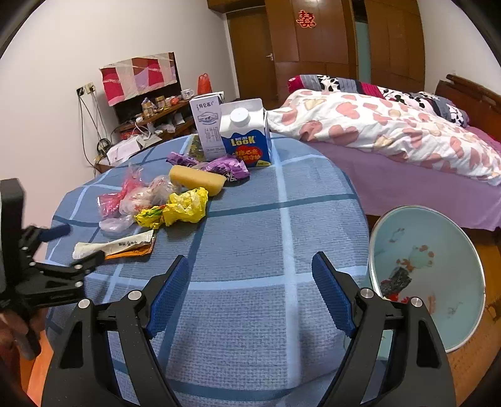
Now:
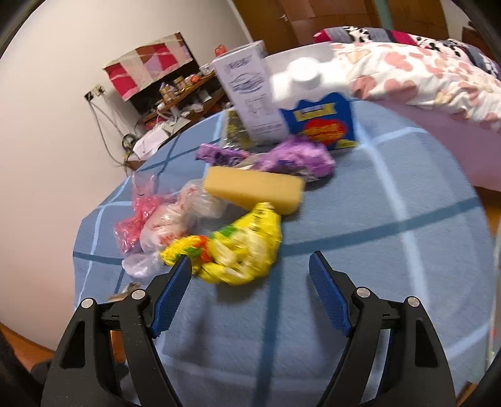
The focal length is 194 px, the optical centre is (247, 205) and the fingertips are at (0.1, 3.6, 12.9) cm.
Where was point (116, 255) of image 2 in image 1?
[93, 221]
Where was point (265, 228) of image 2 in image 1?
[200, 193]
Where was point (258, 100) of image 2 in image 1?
[212, 130]
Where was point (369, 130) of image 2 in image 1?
[281, 156]
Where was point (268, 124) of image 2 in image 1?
[216, 146]
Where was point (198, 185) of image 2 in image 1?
[165, 178]
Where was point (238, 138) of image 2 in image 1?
[196, 154]
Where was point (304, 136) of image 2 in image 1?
[234, 155]
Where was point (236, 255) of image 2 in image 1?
[184, 202]
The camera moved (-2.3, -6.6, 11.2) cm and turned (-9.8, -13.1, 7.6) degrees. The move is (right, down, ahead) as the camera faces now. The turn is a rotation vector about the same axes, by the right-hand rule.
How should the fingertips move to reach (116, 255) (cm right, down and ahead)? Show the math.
Match in image 1: (93, 221)
Lens distortion: significant, but it mostly cancels in the depth
With the camera's turn undone = (93, 221) rotated by (9.8, 13.1, -7.6) degrees = (157, 203)
Parallax in y = 203 - 255 = -52 px
Pixels from centre = 203 - 205 = -2 px
Depth = (focal length · move down - pixels from centre · move ahead) / parallax = (194 · (-6.6) - (-2) · 11.2) / (-52) = (-1280.4 - (-22.4)) / (-52) = -1258 / (-52) = 24.2 cm
Right of the camera ≈ -20.3 cm
Down from the camera ≈ 7.8 cm
From the fingertips = (right, down, depth) - fingertips = (-20.3, 7.8, 24.2) - (0.1, 3.6, 12.9) = (-20.4, 4.2, 11.3) cm
Between the fingers? no
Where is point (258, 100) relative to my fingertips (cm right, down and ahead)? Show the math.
Match in image 1: (212, 130)
Lens distortion: too large to triangulate
Depth by eye ≈ 19.6 cm
Right of the camera ≈ 1.2 cm
Down from the camera ≈ -11.9 cm
From the fingertips = (right, down, depth) - fingertips = (1.2, -11.9, 19.6) - (0.1, 3.6, 12.9) = (1.1, -15.5, 6.7) cm
Between the fingers? no
